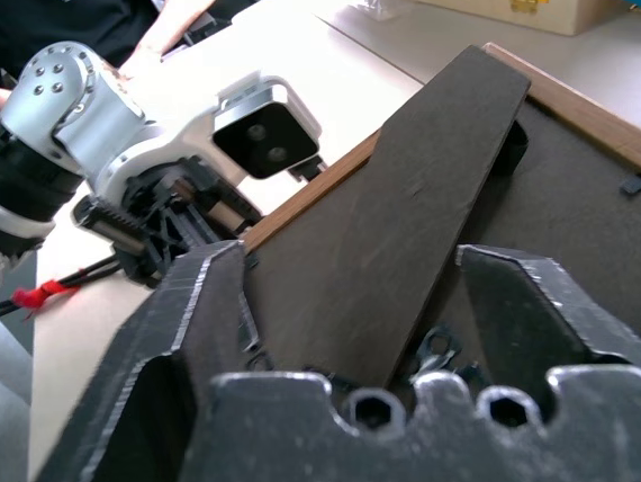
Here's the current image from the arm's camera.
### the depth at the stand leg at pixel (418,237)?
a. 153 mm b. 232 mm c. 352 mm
a. 153 mm

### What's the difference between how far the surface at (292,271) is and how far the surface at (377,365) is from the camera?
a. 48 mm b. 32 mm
a. 48 mm

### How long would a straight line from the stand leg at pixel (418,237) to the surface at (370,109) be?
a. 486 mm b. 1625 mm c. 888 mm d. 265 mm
d. 265 mm

